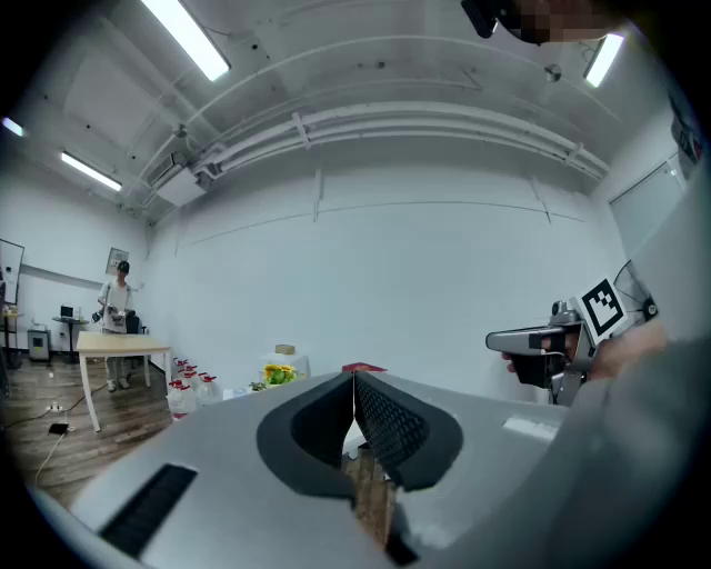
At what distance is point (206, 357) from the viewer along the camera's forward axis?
5.288 ft

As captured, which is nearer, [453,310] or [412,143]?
[453,310]

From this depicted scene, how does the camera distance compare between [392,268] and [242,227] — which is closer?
[392,268]

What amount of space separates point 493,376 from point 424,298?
927 millimetres

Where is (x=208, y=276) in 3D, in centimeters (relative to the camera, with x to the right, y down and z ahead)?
(-192.5, -13.7, 179.3)

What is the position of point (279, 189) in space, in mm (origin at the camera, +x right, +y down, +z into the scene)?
(-921, -1179, 1776)

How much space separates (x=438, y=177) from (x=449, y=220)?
0.523 m

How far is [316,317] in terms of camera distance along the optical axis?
1.432m

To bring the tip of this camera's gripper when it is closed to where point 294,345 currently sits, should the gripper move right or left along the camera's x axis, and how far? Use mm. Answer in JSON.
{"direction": "left", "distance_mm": 552}

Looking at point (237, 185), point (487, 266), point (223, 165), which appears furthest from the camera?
point (237, 185)

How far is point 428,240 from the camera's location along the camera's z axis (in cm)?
136.2

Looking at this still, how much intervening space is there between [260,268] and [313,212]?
80.1 centimetres

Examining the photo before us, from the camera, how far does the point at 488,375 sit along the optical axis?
43.36 inches

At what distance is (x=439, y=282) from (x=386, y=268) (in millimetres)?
457

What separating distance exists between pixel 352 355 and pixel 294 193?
1791 mm

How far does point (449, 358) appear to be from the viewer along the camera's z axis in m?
1.189

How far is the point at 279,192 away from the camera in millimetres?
1766

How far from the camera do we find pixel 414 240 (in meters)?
1.383

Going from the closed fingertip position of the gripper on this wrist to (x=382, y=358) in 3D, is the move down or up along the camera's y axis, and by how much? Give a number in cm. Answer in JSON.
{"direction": "down", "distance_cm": 52.4}

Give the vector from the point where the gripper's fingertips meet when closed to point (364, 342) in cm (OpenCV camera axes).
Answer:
(6.9, 40.4, 121.6)

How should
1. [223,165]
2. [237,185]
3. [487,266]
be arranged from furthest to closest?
[237,185] → [223,165] → [487,266]

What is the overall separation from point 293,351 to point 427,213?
1664 millimetres

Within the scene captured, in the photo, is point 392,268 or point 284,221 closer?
point 392,268

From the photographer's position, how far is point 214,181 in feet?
6.904

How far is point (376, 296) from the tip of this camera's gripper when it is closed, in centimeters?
127.2

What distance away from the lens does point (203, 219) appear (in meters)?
2.027

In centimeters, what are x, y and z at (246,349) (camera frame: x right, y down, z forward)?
(-113.6, 65.5, 151.4)
